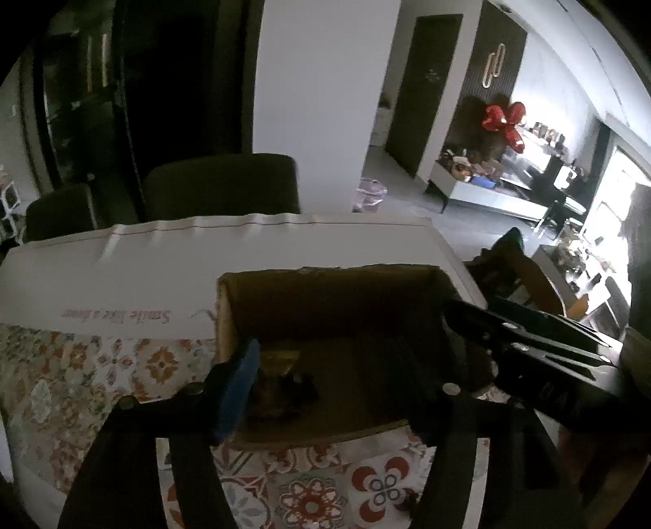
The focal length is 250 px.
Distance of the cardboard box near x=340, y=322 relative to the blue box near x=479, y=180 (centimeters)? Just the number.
227.2
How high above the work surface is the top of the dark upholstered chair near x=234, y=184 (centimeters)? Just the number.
9.8
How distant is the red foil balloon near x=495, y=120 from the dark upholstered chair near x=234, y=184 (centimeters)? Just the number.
246.4
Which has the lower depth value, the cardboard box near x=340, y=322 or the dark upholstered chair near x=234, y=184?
cardboard box
